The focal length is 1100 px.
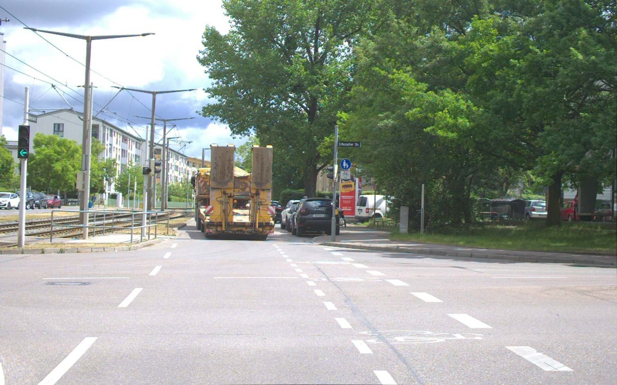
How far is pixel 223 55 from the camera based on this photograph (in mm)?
79780

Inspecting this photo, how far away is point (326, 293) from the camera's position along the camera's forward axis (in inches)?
657

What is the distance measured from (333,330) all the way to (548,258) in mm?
18102

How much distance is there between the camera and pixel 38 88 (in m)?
27.1

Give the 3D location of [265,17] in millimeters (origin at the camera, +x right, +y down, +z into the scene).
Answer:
(-2824, -11683, 75724)

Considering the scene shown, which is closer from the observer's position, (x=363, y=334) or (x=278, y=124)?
(x=363, y=334)

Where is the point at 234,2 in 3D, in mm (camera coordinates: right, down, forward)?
(-5091, -13180, 78297)

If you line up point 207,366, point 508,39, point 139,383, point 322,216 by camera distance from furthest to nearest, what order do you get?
point 322,216 > point 508,39 > point 207,366 > point 139,383

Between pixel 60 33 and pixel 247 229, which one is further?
pixel 60 33

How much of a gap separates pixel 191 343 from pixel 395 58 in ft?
115

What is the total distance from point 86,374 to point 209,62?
71638 millimetres

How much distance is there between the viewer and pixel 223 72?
77.7 meters

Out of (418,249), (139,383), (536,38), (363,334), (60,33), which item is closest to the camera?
(139,383)

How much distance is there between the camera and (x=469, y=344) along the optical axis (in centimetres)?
1109

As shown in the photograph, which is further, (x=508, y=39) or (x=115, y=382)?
(x=508, y=39)

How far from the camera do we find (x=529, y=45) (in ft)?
126

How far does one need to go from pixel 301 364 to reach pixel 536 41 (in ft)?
98.8

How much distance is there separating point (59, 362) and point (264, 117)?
224 feet

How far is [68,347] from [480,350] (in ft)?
13.0

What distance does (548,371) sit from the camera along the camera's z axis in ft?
30.7

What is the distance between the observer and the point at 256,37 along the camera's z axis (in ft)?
258

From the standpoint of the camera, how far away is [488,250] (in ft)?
106

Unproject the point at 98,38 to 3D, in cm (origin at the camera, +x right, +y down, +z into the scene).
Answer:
(-1069, -765, 5648)
